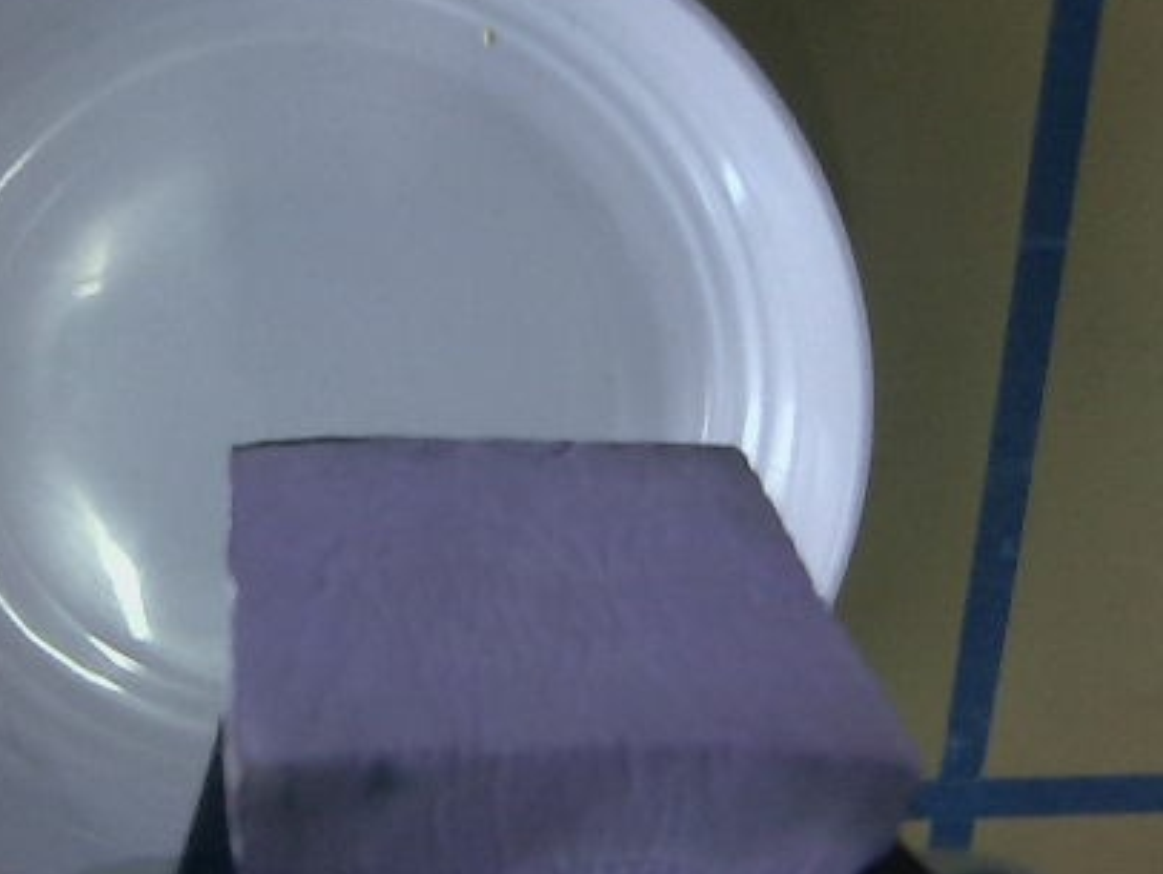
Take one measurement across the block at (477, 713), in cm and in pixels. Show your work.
Actual span ≈ 6.1 cm
Edge pixels: (230, 713), (895, 713)
Apparent span = 895 − 230 = 665 px
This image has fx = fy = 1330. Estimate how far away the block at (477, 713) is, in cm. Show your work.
Depth = focal length × actual span ÷ apparent span = 1330 × 6.1 ÷ 665 = 12.2 cm
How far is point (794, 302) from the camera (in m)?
0.24
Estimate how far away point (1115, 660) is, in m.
0.28
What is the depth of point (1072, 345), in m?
0.26
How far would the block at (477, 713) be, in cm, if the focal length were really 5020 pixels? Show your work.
Depth = focal length × actual span ÷ apparent span = 5020 × 6.1 ÷ 665 = 46.0 cm
